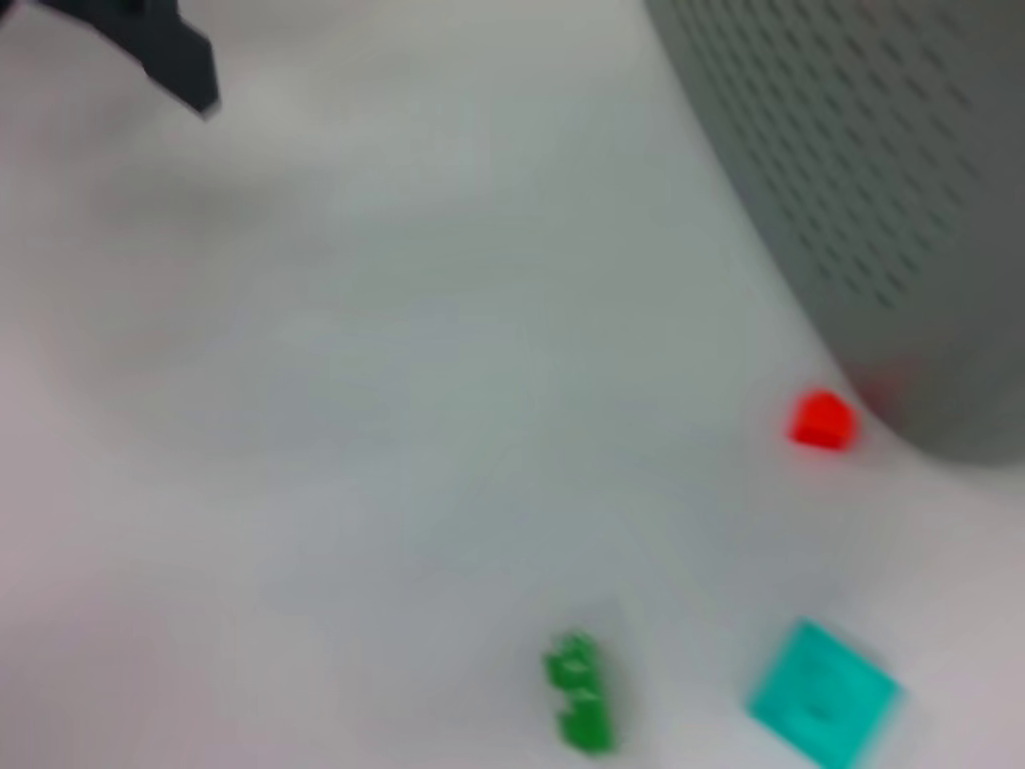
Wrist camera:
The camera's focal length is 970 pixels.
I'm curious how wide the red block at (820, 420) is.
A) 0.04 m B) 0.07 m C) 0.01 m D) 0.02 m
D) 0.02 m
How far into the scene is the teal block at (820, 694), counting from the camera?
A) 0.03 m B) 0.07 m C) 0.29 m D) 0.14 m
C) 0.29 m
